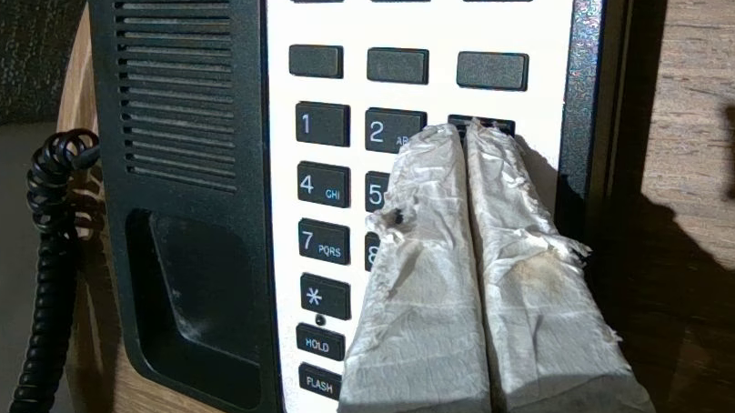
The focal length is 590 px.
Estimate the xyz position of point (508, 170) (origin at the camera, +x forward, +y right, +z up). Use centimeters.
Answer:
(10.9, 2.7, 0.7)

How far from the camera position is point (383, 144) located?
136 millimetres

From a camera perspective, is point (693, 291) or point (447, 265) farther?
point (693, 291)

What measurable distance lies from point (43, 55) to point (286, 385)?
462 mm

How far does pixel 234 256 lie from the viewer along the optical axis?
181 mm

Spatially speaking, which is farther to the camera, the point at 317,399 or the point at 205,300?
the point at 205,300

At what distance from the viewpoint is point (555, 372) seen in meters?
0.071

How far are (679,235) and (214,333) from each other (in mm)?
148

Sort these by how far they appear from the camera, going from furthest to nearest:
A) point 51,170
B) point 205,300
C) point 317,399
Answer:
point 51,170 → point 205,300 → point 317,399

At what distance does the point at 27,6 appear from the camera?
499 millimetres

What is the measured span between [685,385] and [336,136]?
0.112 meters

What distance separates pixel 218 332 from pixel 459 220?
0.132 m

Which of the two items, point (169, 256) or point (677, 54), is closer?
point (677, 54)

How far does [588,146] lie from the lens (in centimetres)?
11.3

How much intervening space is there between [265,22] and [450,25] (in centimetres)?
5.0

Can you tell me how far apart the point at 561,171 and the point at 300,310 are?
0.082 meters

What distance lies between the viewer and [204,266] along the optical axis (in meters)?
0.191

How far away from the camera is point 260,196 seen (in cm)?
15.9

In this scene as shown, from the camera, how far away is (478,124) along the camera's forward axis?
0.400 feet

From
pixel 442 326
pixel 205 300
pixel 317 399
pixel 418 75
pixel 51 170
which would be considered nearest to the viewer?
pixel 442 326

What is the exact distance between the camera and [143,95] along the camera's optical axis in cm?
17.3

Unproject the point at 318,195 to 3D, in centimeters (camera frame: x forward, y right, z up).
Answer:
(14.9, -1.2, 0.3)

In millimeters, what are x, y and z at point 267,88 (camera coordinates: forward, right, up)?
(152, -25, 30)
